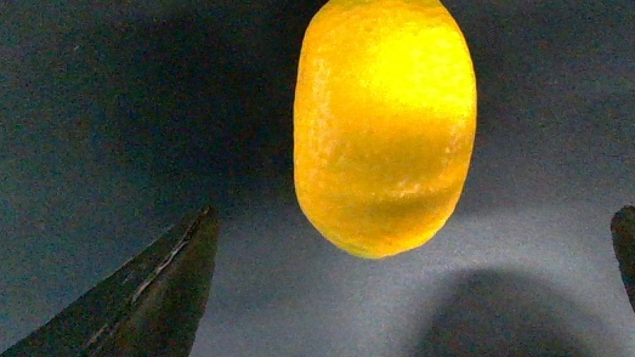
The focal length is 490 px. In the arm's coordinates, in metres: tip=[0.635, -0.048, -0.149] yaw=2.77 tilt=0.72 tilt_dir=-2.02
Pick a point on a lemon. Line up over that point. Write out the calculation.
Lemon: pixel (386, 84)
Spot straight below the gripper: (399, 221)
Offset right in the image ≈ -0.004 m
Offset up in the image ≈ 0.032 m
Image right, in the arm's axes = (cos(yaw), sin(yaw)) = (cos(2.77), sin(2.77)) = (-0.932, 0.363)
Image up, in the arm's axes = (-sin(yaw), cos(yaw)) = (-0.363, -0.932)
Move = offset right × image right + offset up × image up = -0.004 × (-0.932, 0.363) + 0.032 × (-0.363, -0.932) = (-0.008, -0.031) m
Goal = tip + move = (0.635, -0.048) + (-0.008, -0.031) = (0.627, -0.079) m
Distance to move = √((-0.008)² + (-0.031)²) = 0.032 m
Already lined up (within 0.02 m)? 0.032 ≥ 0.02, so no
